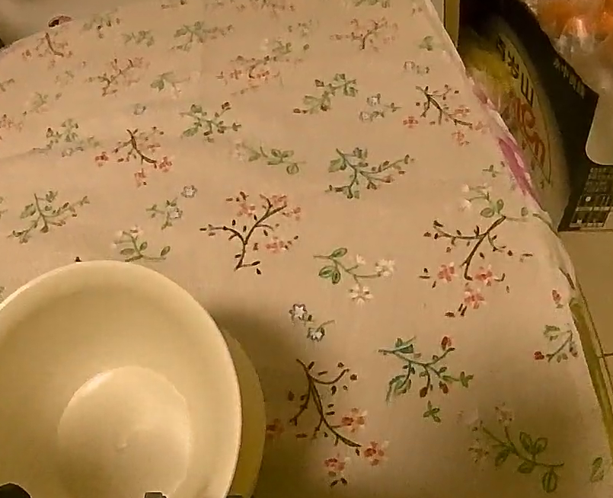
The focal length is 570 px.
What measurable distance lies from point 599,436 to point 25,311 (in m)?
0.244

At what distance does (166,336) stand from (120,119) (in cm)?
26.4

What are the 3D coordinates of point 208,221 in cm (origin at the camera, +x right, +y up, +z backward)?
(-5.5, 1.6, -31.9)

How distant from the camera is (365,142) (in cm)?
35.0

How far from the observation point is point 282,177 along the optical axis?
33.3 centimetres

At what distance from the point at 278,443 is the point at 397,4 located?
375mm

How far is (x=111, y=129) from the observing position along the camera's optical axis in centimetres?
38.4

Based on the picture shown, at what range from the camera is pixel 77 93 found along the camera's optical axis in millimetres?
421

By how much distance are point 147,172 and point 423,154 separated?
0.562 ft

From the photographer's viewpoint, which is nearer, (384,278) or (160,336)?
(160,336)

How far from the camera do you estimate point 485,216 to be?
0.304 meters

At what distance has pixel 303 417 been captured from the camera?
0.244 metres

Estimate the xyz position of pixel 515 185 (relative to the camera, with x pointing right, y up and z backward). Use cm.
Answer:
(12.3, 4.1, -31.6)

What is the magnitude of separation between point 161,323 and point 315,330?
113 mm

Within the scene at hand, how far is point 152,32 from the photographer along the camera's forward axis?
0.461 meters

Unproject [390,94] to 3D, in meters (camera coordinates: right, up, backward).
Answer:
(0.060, 0.107, -0.378)

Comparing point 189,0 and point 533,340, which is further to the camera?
point 189,0

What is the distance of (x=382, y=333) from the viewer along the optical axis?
268mm

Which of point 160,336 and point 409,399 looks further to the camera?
point 409,399

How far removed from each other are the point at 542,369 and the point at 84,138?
32.8 centimetres

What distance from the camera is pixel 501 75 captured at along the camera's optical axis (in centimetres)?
72.9

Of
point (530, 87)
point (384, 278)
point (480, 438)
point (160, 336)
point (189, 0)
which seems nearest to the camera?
point (160, 336)

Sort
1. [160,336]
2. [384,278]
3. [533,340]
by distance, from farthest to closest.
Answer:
1. [384,278]
2. [533,340]
3. [160,336]
